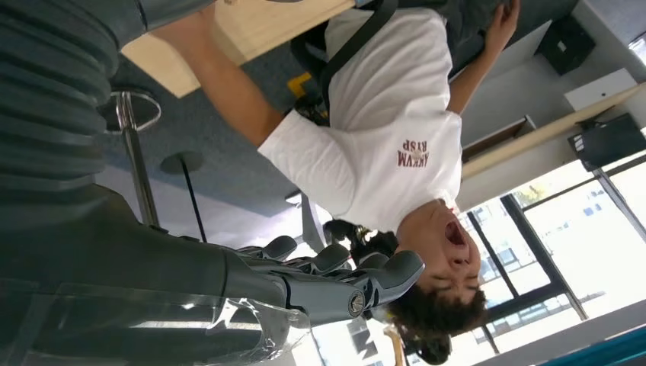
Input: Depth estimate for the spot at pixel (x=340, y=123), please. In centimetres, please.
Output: It's about 76.8 centimetres away.
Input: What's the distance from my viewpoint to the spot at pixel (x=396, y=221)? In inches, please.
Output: It's about 27.6 inches away.
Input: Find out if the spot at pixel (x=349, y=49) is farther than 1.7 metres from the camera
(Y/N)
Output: N
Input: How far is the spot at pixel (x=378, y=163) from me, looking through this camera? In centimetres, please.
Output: 64.3 centimetres from the camera.
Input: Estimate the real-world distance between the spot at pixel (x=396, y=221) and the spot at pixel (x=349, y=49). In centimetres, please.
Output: It comes to 39.8 centimetres.
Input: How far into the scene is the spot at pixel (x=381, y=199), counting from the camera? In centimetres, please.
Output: That's 66.5 centimetres.
